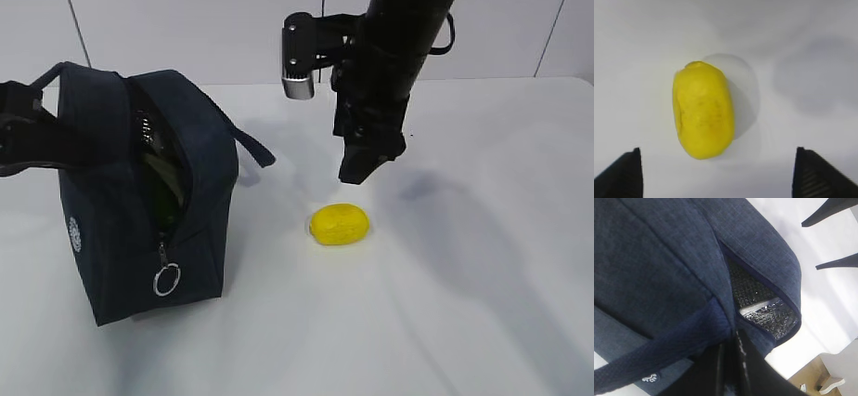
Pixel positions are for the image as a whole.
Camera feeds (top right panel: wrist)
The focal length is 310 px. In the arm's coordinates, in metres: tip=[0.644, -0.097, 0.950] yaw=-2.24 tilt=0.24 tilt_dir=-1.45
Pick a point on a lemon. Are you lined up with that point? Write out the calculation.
Lemon: at (703, 111)
Going straight down, the gripper lands at: (693, 112)
Gap right in the image ≈ 0.007 m
Gap up in the image ≈ 0.001 m
Image right, in the arm's axes = (cos(yaw), sin(yaw)) = (cos(-2.24), sin(-2.24)) = (-0.620, -0.784)
Image up, in the arm's axes = (-sin(yaw), cos(yaw)) = (0.784, -0.620)
Move = gap right × image right + gap up × image up = 0.007 × (-0.620, -0.784) + 0.001 × (0.784, -0.620) = (-0.004, -0.006) m
Target = tip + move = (0.644, -0.097) + (-0.004, -0.006) = (0.640, -0.103) m
Distance to move = √((-0.004)² + (-0.006)²) = 0.007 m
Lined up (within 0.02 m)? 0.007 < 0.02, so yes
